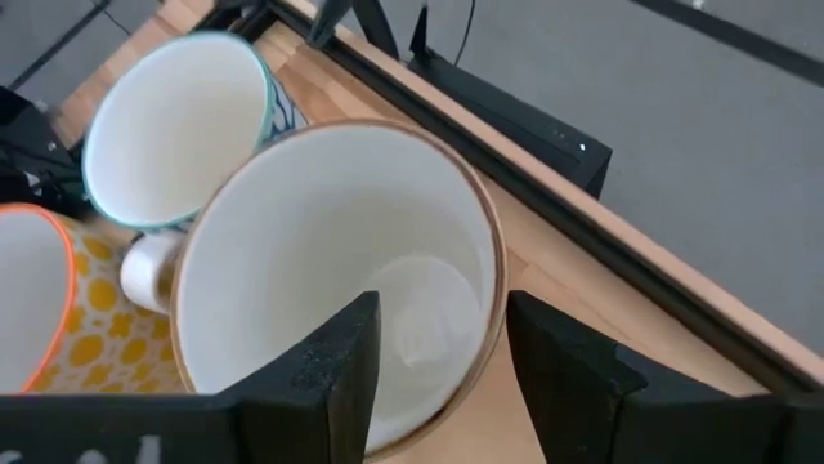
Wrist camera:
Operator: Mirror this picture across its vertical midline: is the blue-patterned mug at pixel (x=198, y=105) now right or left of centre?
Robot: right
Operator: Would the yellow-dotted mug at pixel (x=84, y=342) be cut away before the middle if you cropped the photo bit by bit from its right side?
Robot: no
Operator: With image rows numbered from the top starting at zero, is the row number of the blue-patterned mug at pixel (x=198, y=105) larger than that of the yellow-dotted mug at pixel (x=84, y=342)?
Robot: no
